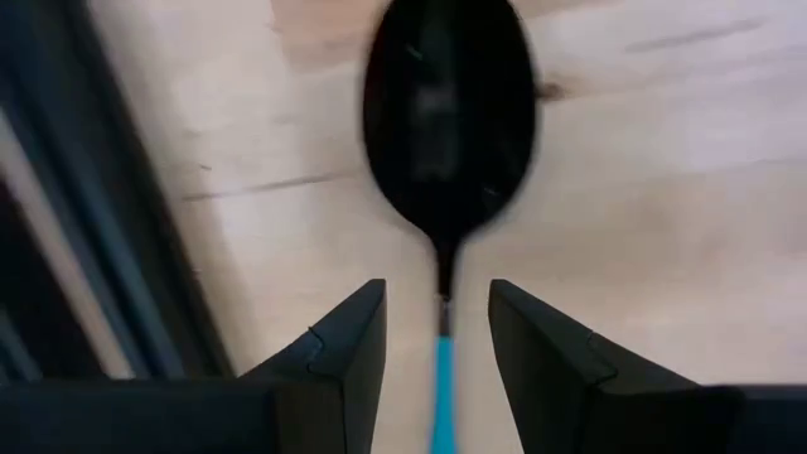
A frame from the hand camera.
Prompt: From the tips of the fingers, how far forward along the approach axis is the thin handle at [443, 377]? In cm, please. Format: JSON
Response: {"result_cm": 1.5}

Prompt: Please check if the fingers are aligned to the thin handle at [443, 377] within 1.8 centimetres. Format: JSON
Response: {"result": false}

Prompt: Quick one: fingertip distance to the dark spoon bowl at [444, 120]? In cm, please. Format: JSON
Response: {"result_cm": 4.8}

